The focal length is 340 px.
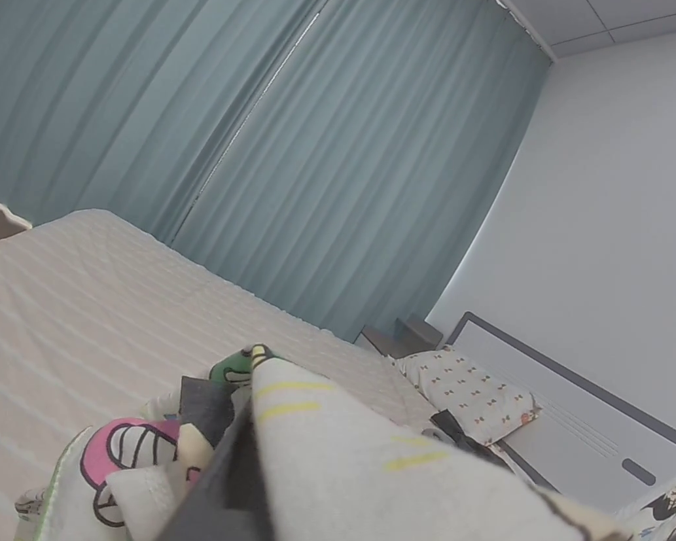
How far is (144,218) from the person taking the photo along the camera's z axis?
1.499m

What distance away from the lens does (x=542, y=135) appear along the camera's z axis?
2.065 meters

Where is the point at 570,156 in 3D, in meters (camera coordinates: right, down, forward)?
(1.462, -0.636, 1.820)

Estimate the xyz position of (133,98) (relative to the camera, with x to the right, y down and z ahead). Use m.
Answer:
(-0.998, -0.813, 1.318)

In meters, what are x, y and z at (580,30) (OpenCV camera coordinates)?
(1.788, -1.557, 1.736)

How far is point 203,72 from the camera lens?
4.569 feet

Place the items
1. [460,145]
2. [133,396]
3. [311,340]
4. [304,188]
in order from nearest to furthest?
[133,396], [311,340], [304,188], [460,145]

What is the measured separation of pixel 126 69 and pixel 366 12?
1.364 m

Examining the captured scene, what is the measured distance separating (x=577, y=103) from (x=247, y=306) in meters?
2.411

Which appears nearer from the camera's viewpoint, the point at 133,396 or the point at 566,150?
the point at 133,396

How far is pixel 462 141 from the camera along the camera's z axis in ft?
6.687

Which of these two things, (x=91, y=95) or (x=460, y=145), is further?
(x=460, y=145)

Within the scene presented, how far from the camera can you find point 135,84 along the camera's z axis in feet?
4.263

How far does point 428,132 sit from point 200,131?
1333 millimetres

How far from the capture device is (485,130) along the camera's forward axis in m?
2.082

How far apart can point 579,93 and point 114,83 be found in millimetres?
2870

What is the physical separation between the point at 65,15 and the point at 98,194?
3.220 feet

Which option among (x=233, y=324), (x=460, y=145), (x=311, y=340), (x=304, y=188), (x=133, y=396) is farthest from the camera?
(x=460, y=145)

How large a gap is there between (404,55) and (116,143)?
5.516 ft

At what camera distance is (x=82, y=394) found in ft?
1.486

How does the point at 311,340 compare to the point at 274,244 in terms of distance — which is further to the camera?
the point at 274,244

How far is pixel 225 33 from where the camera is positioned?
4.473 ft

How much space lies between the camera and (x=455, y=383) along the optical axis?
1621 millimetres
